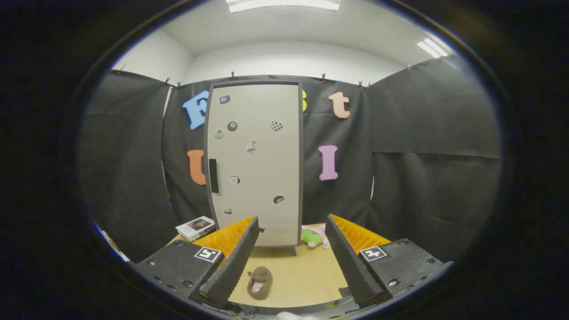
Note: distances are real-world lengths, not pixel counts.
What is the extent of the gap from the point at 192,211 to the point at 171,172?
463 millimetres

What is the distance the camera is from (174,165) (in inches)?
39.18

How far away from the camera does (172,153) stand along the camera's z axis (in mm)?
983

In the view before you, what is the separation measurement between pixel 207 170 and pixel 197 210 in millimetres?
911

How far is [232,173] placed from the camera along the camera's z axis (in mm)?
513

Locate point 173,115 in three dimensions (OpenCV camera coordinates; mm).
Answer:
(-1092, -503, 948)

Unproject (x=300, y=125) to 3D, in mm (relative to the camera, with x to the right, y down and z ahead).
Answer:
(46, -158, 534)

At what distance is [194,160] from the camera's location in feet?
3.44

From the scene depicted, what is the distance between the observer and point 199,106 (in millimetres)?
987

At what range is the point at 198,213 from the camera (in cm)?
106.2

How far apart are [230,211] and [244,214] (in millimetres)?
59

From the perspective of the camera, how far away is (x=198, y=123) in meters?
1.01

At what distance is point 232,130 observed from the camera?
508mm

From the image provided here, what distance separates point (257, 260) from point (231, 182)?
0.50 metres

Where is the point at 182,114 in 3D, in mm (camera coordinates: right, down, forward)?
(-989, -496, 979)

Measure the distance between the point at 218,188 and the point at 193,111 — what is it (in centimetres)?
97.6

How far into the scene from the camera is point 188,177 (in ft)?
3.41
